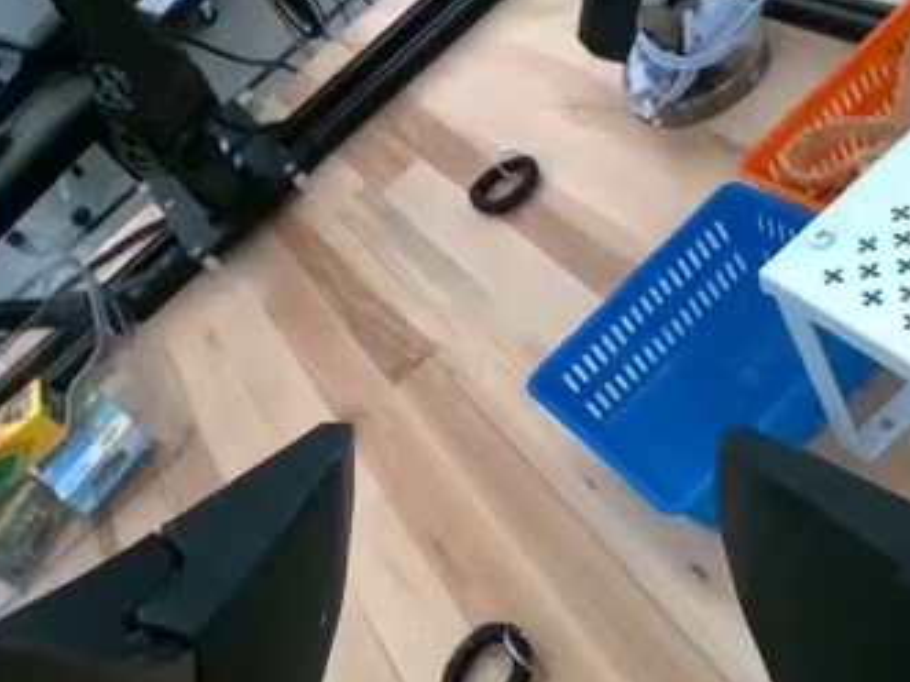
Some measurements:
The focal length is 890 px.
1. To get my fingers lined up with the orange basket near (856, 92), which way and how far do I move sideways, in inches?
Right by 8.1 in.
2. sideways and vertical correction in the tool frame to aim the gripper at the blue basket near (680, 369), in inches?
Right by 4.4 in; down by 5.6 in.
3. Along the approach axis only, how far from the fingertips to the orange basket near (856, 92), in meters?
0.391 m.
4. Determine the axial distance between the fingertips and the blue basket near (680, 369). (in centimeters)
33.9 cm.
